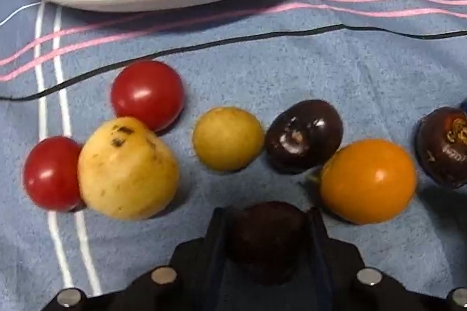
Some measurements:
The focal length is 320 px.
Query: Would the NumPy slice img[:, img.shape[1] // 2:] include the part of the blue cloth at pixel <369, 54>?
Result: yes
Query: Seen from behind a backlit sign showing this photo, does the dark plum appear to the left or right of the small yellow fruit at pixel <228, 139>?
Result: left
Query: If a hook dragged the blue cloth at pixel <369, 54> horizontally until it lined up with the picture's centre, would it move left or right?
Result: left
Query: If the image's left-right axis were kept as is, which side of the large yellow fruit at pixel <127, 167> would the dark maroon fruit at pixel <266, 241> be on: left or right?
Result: right
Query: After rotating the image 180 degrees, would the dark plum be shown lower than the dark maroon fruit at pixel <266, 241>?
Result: yes
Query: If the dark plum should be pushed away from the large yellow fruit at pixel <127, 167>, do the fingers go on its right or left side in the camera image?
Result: left
